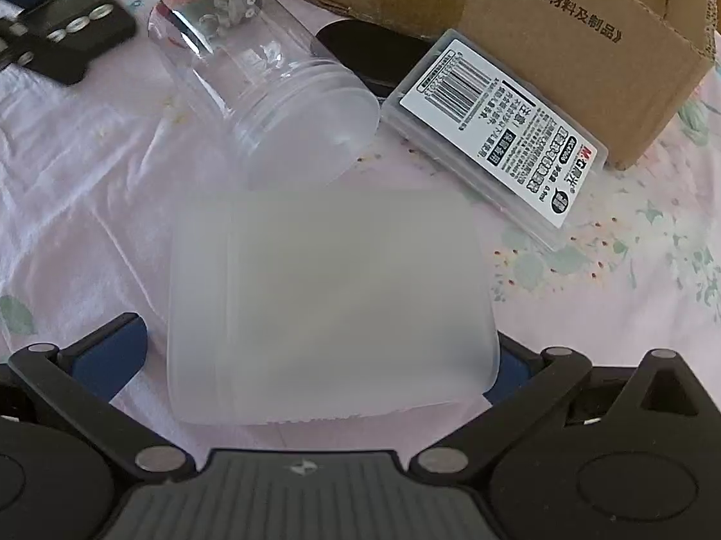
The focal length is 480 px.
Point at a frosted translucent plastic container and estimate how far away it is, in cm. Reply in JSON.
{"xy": [313, 304], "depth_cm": 11.3}
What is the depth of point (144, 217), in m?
0.168
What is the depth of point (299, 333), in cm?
11.0
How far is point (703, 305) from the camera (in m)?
0.151
